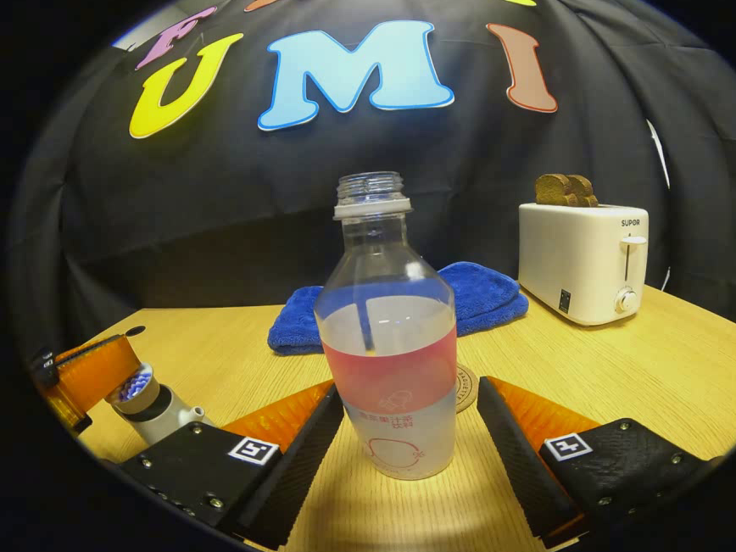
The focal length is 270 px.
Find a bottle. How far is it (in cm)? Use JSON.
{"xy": [385, 303], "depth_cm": 9.1}
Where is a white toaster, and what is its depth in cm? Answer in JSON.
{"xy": [581, 241], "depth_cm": 26.4}
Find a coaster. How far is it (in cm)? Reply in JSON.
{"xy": [464, 376], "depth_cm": 23.7}
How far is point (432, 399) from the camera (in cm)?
10.0
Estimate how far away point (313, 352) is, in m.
0.298
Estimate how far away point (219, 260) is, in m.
0.434
